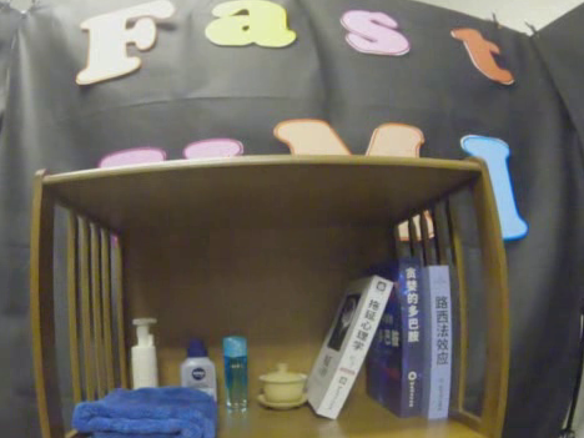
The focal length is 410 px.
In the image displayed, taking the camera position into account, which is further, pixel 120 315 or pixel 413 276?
pixel 120 315

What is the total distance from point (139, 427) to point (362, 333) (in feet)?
1.168

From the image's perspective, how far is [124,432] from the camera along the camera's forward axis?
15.08 inches

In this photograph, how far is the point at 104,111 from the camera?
2.909 ft

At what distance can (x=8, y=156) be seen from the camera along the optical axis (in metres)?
0.758

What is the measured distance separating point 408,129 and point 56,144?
2.726 feet

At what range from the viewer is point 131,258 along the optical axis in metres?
0.740

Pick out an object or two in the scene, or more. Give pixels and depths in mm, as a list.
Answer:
- small white bottle [199,366]: 623 mm
- folded blue towel [147,417]: 403 mm
- small lidded cup [282,387]: 600 mm
- white pump bottle [144,355]: 613 mm

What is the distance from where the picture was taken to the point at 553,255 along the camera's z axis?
934 millimetres

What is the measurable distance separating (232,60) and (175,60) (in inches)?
5.60

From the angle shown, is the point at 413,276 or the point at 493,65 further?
the point at 493,65

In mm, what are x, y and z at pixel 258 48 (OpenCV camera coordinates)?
(-61, -527, 998)

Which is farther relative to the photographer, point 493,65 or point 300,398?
point 493,65

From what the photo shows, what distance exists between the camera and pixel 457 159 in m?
0.967

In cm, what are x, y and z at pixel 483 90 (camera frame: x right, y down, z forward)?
(57.4, -46.9, 107.0)

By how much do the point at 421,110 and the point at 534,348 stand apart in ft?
2.414

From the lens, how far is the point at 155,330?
0.703 m

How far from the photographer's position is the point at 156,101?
0.909 metres
